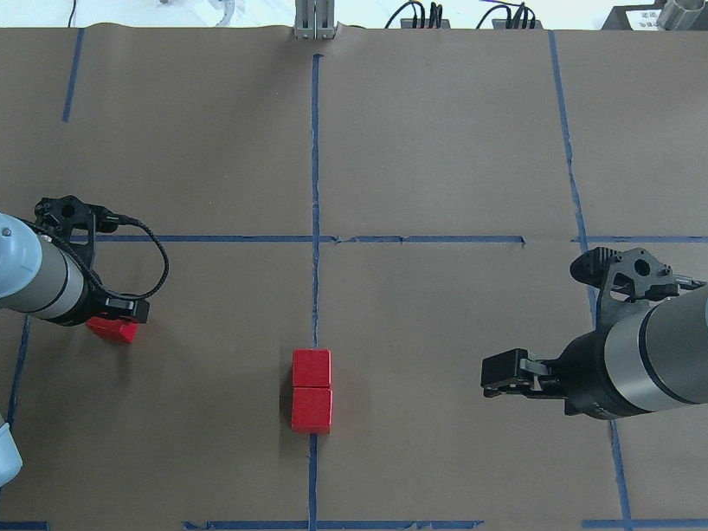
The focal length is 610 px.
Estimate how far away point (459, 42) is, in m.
1.03
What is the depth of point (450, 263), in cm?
88.8
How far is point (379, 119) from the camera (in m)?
0.98
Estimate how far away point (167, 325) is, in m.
0.85
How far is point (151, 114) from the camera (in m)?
0.97
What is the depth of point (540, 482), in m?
0.78
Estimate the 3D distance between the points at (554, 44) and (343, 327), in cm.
62.7
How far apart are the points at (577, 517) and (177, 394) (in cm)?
54.1
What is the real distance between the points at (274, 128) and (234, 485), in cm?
55.2
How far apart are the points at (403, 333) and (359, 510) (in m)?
0.25
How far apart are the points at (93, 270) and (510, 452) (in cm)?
55.8
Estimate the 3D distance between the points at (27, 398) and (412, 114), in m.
0.71
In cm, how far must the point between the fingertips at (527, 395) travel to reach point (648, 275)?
18.5
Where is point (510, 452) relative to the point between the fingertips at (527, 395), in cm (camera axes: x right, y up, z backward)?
3.0, -9.7, -15.9
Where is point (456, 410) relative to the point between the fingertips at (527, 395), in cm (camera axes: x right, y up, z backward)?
-3.6, -4.5, -18.1
